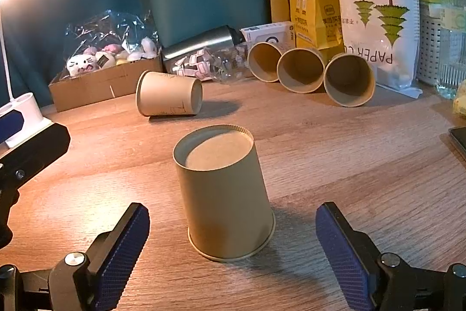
grip width for the tan paper cup at (230, 216) (cm) = 5.2
deeper object, the cardboard box at (100, 85) vs the tan paper cup at (230, 216) = cardboard box
